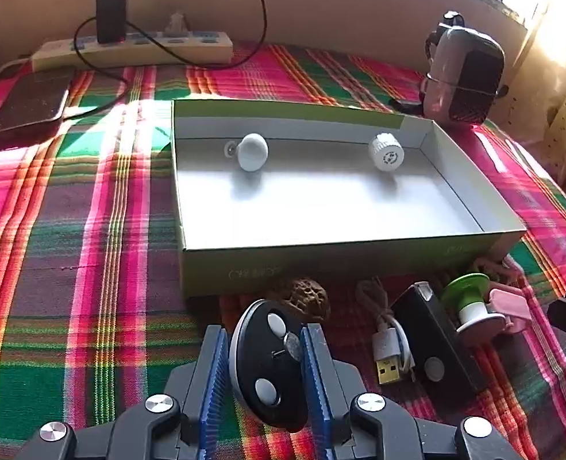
| depth offset the plaid tabletop near (33,286) relative to the black oval gadget near (271,366) | 45 mm |
| depth offset the white knob near (387,152) relative to the white ball near (252,151) | 39 mm |
| depth offset pixel (481,89) relative to pixel (412,425) | 301 mm |
| depth offset pixel (392,10) relative to pixel (222,365) | 408 mm |
| depth to pixel (358,428) | 72 mm |
| the black oval gadget near (271,366) distance from the white ball near (252,151) | 161 mm |
